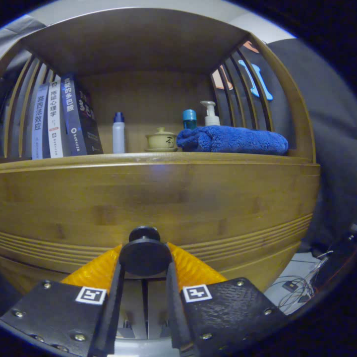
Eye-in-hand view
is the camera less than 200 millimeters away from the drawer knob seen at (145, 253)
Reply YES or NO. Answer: YES
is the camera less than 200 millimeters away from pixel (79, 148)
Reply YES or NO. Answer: NO
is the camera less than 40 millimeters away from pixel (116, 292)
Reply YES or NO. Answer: NO
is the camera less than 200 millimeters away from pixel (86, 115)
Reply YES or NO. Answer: NO
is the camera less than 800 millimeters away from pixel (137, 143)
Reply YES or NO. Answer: YES
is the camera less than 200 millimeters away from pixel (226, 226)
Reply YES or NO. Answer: YES
